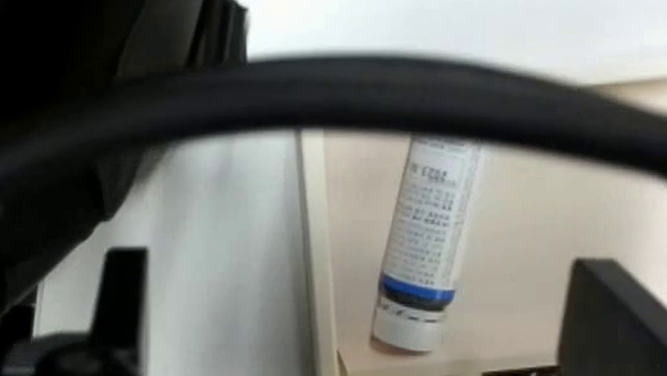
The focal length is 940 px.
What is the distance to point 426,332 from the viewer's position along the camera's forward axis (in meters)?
0.314

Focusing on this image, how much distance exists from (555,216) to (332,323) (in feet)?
0.273

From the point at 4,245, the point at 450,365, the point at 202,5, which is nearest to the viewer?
the point at 4,245

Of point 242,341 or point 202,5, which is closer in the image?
point 202,5

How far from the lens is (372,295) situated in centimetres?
32.6

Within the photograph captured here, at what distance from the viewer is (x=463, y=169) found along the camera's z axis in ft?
1.022

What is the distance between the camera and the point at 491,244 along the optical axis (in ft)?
1.084

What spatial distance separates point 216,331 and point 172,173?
0.189 feet

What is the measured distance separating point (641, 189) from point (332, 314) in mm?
111

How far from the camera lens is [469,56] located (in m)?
0.324

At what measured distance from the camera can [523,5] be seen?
0.324 meters

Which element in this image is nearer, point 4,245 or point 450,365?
point 4,245

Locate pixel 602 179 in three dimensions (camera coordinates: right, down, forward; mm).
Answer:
(88, -3, 332)

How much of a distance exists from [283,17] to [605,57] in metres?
0.107

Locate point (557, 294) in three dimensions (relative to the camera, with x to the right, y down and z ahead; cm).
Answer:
(7.5, 3.6, 33.5)

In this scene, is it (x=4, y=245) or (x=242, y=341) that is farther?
(x=242, y=341)

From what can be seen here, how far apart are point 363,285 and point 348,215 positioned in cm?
2.4

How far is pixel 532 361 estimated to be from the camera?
324 millimetres

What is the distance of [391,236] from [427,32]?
68mm

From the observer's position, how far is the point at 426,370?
1.040 feet

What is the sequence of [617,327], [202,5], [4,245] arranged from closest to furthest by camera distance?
1. [617,327]
2. [4,245]
3. [202,5]

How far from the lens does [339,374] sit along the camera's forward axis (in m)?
0.325

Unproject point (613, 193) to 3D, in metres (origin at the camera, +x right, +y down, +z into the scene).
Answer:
(0.092, 0.002, 0.333)
